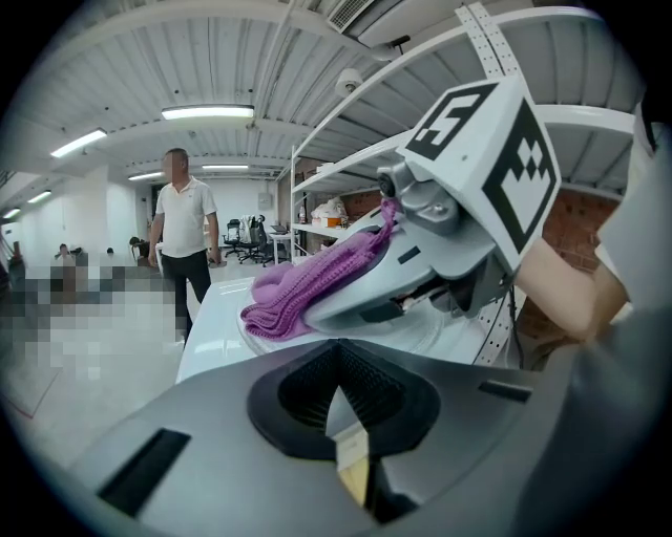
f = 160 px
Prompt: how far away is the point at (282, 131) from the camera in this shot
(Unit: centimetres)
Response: The depth at the point at (282, 131) is 242 centimetres.

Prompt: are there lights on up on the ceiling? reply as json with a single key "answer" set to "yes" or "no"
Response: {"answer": "yes"}

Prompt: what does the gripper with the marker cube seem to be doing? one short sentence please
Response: it seems to be handling a purple cloth on a white surface, maybe to wipe or fold something.

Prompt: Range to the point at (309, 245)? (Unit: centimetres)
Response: The point at (309, 245) has a depth from the camera of 283 centimetres.

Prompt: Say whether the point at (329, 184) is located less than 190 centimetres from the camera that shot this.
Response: Yep.

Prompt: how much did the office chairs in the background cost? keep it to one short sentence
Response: i can't tell what the chairs cost from a photo.

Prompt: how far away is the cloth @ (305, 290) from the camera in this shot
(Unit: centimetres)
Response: The estimated depth of the cloth @ (305, 290) from the camera is 12 centimetres.

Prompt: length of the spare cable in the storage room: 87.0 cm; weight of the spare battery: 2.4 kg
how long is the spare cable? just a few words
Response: 87.0 cm

